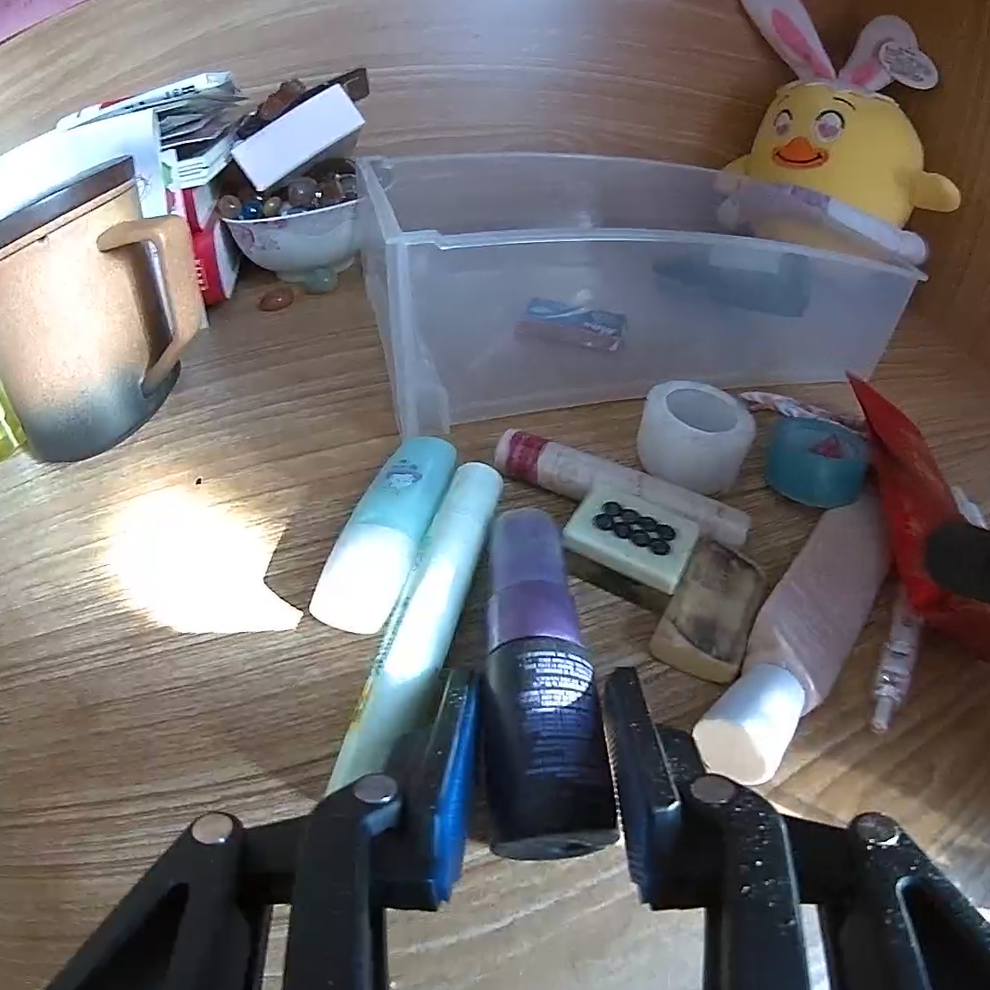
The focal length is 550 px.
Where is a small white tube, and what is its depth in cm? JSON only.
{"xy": [404, 669], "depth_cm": 11.8}
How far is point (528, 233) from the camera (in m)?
0.14
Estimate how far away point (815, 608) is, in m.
0.14
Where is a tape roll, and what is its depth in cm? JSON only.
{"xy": [712, 444], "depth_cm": 16.8}
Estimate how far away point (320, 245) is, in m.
0.25
